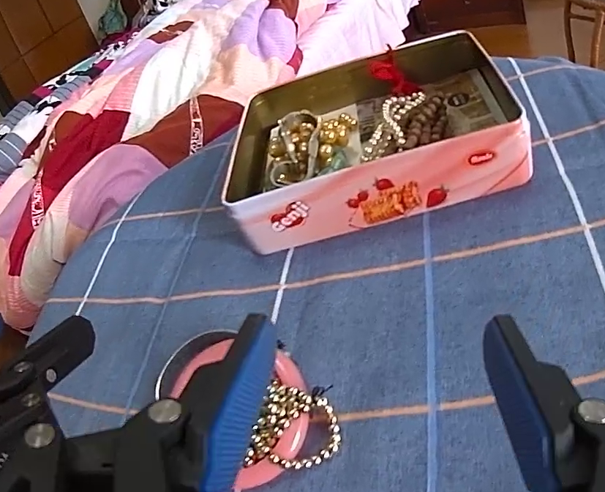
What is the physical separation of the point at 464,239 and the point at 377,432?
0.395 feet

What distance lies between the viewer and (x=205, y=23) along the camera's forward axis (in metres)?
0.963

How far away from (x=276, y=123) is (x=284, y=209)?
0.153 meters

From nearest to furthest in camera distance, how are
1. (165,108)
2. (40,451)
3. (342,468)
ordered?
(40,451)
(342,468)
(165,108)

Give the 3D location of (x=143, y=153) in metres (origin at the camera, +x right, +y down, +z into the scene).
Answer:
(-0.254, -0.139, 0.665)

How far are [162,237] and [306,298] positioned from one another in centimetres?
15.8

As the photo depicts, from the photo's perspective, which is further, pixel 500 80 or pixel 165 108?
pixel 165 108

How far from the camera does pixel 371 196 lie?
0.267m

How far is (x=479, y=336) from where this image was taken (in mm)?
200

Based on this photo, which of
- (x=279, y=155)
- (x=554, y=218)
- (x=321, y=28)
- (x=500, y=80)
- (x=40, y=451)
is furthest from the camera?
(x=321, y=28)

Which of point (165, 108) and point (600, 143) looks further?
point (165, 108)

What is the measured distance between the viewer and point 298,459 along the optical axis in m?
0.191

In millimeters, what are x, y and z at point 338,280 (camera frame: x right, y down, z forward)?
(21, 20, 264)

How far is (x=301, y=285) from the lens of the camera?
0.272 metres

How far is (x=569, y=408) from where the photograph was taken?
2.76 inches

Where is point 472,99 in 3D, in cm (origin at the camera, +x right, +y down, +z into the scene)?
(13.3, -11.7, 32.5)

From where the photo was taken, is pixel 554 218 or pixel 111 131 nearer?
pixel 554 218

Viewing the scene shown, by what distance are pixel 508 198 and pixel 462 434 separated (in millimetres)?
149

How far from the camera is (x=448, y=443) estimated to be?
17.0 cm

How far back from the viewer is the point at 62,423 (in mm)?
258

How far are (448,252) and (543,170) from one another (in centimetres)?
8.8

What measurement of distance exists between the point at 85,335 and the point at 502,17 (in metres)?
2.181

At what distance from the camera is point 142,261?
35.0 centimetres
